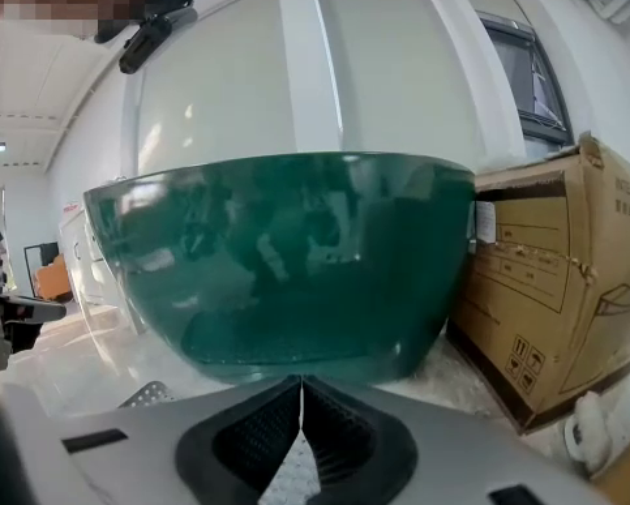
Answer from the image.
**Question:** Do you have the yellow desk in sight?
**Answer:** no

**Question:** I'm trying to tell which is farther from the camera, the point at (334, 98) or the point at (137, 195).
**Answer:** the point at (334, 98)

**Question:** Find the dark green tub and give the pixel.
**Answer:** (298, 265)

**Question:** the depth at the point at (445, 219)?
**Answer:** 33.0 cm

